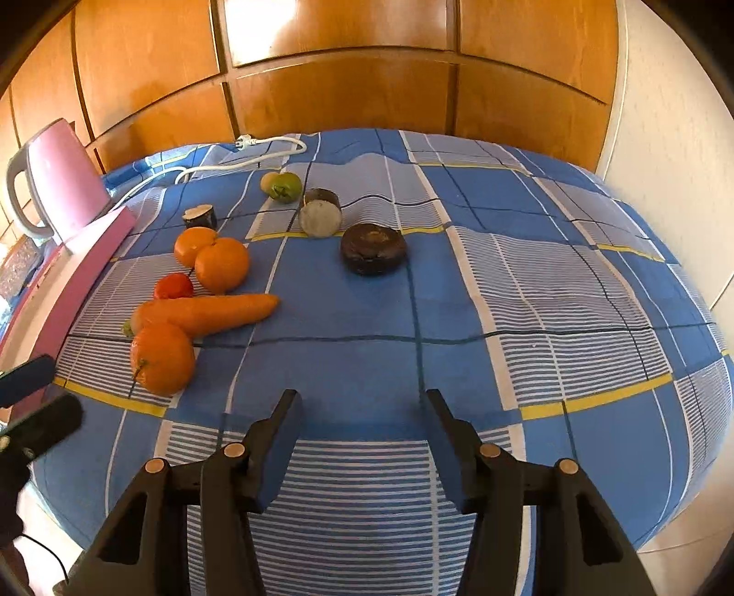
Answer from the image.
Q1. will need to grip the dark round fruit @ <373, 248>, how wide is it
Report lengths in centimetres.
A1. Approx. 4.3cm.

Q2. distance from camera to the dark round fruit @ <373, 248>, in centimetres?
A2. Approx. 17.2cm.

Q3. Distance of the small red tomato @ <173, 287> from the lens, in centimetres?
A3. Approx. 15.9cm.

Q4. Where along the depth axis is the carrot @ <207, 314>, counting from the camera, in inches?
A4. Approx. 5.6in.

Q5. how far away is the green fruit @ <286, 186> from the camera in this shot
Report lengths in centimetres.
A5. Approx. 24.2cm.

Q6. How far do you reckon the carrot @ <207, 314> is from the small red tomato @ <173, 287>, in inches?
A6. Approx. 1.9in.

